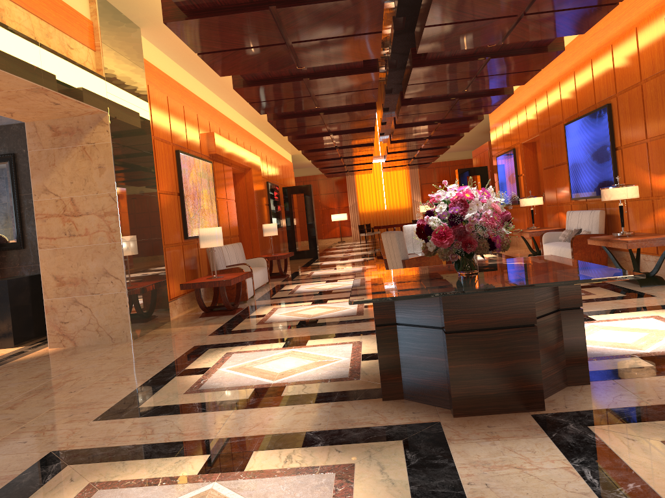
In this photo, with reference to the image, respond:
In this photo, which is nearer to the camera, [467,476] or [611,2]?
[467,476]

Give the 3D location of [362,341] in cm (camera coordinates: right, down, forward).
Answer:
(29, 112, 559)

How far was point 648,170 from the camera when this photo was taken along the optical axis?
7971 millimetres

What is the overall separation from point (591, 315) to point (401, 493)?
398 cm

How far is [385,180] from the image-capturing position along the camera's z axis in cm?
3074

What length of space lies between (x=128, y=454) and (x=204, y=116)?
8.95 metres

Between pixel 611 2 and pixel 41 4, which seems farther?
pixel 611 2

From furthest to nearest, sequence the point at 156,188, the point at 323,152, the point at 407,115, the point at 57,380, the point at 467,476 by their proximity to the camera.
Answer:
the point at 323,152 → the point at 407,115 → the point at 156,188 → the point at 57,380 → the point at 467,476

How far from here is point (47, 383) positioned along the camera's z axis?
5.14m

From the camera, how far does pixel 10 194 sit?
7986 mm

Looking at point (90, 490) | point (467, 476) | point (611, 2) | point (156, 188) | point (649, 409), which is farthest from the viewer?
point (156, 188)

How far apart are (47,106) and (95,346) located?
2.78 m

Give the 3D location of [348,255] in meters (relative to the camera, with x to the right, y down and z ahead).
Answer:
(0.53, 0.97, 19.17)

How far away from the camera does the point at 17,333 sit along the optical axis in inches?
288

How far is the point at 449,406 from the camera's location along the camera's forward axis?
344cm

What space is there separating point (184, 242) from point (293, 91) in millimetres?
2994

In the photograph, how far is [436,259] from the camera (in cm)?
787

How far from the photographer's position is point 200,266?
10013 mm

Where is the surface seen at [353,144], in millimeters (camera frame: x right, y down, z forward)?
(594, -2305, 16201)

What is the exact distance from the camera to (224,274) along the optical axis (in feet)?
29.1

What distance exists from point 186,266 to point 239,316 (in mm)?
1746

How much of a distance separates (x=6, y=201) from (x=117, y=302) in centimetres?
258

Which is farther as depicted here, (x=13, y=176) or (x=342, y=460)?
(x=13, y=176)
